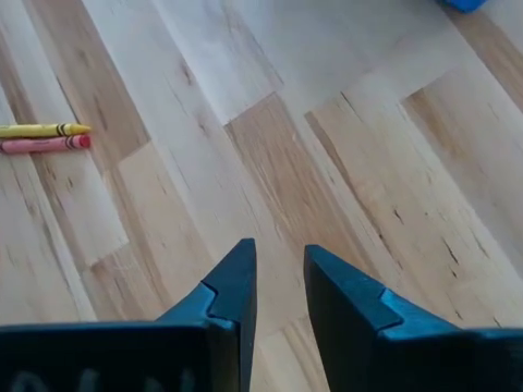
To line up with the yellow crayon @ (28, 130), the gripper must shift left.
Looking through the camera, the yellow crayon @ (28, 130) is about 24 cm away.
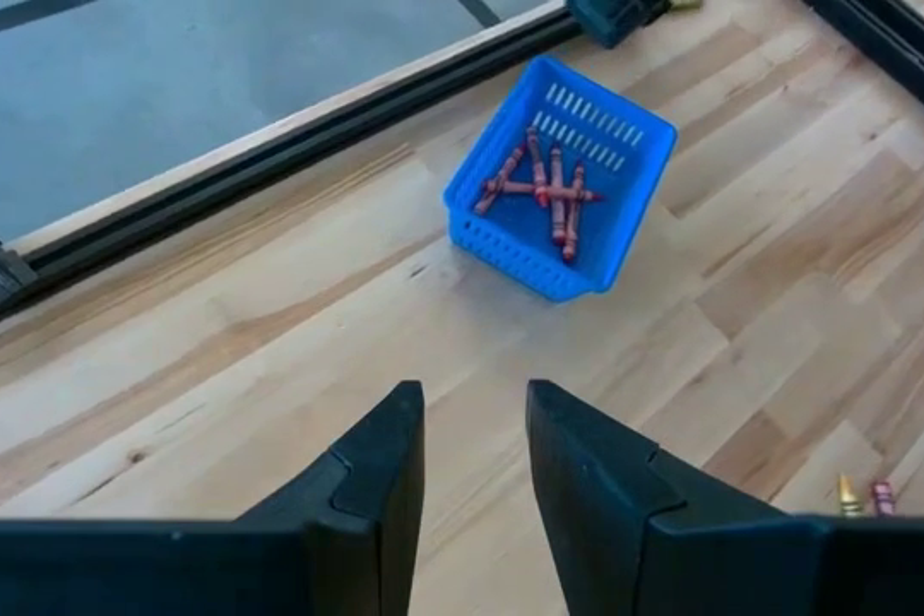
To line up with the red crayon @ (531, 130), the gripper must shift right.
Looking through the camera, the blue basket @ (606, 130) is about 41 cm away.
